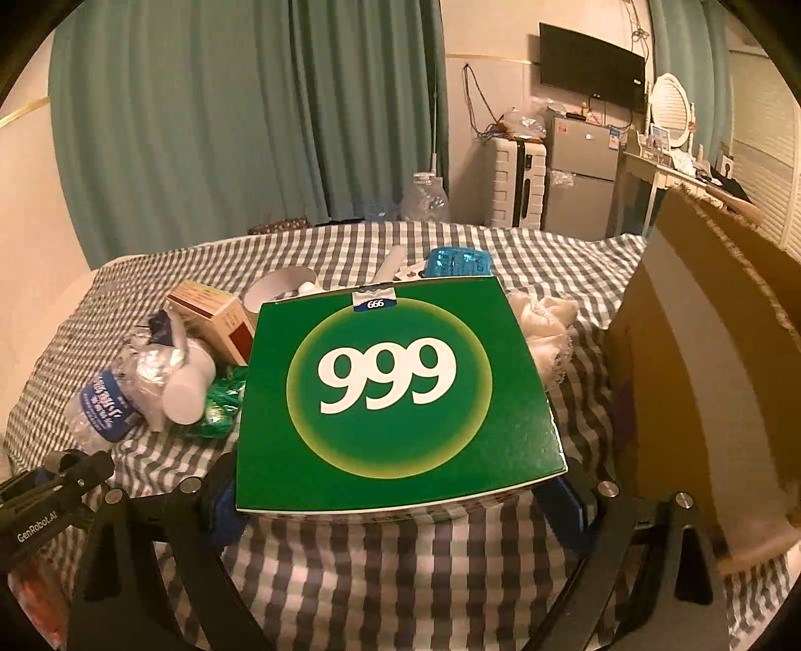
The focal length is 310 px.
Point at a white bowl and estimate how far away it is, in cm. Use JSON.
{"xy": [281, 288], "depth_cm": 34.6}
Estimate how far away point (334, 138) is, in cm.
164.3
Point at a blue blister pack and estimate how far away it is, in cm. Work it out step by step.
Location: (458, 262)
Edges: (424, 263), (492, 260)
Size in the image = sqrt((492 - 424)^2 + (263 - 260)^2) = 68 px
Actual size: about 8.0 cm
Depth = focal length * actual size / size in the image = 310 * 8.0 / 68 = 36.5 cm
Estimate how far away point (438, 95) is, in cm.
138.0
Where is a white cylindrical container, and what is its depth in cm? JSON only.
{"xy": [187, 388], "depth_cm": 18.9}
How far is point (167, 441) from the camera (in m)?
0.206
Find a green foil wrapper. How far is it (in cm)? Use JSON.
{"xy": [220, 406], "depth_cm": 21.1}
